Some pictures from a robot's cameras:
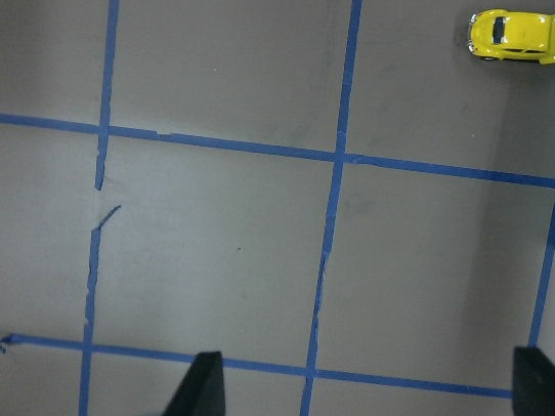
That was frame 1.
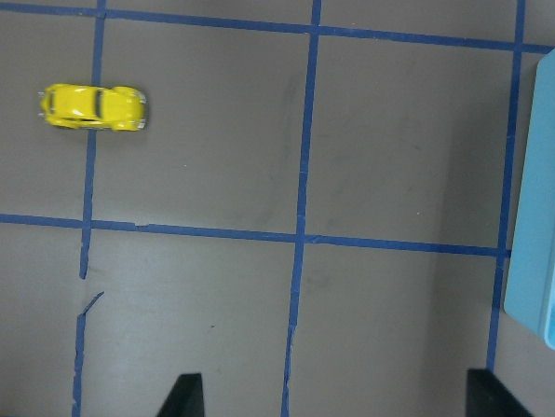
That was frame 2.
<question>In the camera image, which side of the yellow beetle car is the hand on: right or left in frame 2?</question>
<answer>right</answer>
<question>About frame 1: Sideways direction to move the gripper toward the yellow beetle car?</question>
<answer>right</answer>
